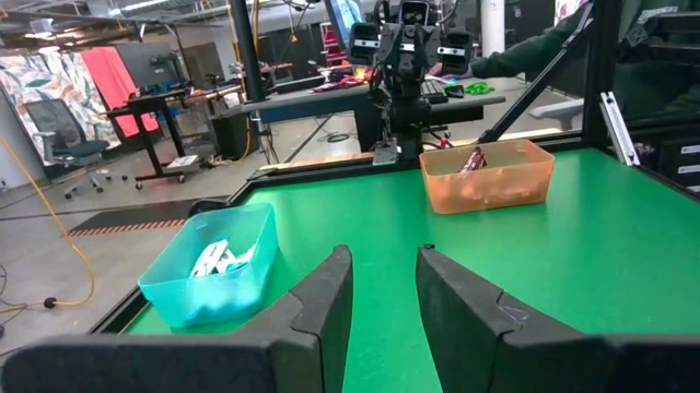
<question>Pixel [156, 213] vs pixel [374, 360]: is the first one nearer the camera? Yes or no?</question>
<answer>no</answer>
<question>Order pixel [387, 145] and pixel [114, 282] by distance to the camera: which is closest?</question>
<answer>pixel [387, 145]</answer>
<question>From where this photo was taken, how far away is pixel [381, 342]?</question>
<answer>33.3 cm</answer>
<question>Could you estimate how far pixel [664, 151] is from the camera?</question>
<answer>66.8 cm</answer>
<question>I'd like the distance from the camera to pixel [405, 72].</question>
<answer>56.8 cm</answer>
